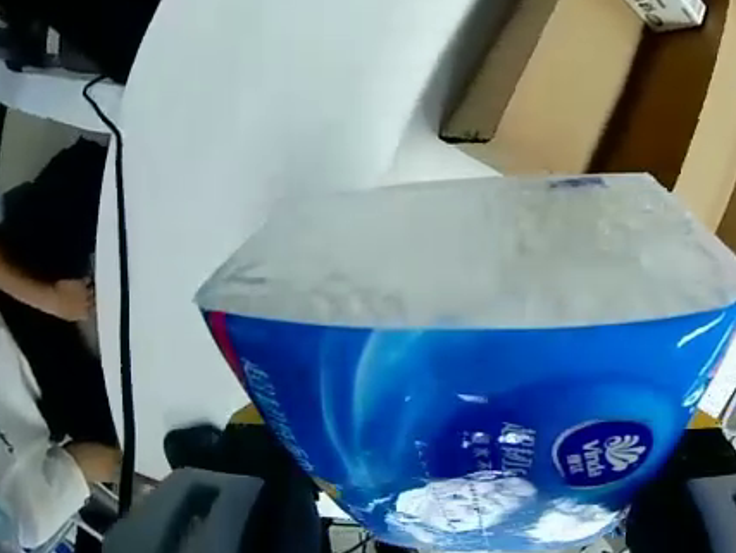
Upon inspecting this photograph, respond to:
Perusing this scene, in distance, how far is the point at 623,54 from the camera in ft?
0.75

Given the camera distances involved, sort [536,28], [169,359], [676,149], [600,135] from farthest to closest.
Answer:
1. [169,359]
2. [600,135]
3. [676,149]
4. [536,28]

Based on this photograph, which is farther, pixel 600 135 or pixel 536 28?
pixel 600 135

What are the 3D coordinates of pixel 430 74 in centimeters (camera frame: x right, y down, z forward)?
(3.9, -14.6, 23.2)

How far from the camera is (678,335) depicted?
1.40 inches

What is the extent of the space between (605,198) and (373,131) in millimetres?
206

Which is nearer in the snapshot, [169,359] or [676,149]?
[676,149]

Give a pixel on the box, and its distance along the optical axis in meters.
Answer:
(623, 74), 0.236 meters

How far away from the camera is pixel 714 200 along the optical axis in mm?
219

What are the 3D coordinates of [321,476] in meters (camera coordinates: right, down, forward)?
(-0.014, 0.048, 0.078)

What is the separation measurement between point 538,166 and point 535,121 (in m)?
0.04

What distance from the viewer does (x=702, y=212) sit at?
21.7cm

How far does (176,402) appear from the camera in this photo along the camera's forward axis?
0.31 meters

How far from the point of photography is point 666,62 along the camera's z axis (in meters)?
0.20

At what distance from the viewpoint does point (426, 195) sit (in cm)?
8.1

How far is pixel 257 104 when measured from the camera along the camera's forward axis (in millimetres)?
229

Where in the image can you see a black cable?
(123,267)

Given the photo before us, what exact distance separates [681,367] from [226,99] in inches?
10.88

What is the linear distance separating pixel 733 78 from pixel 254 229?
0.44 m
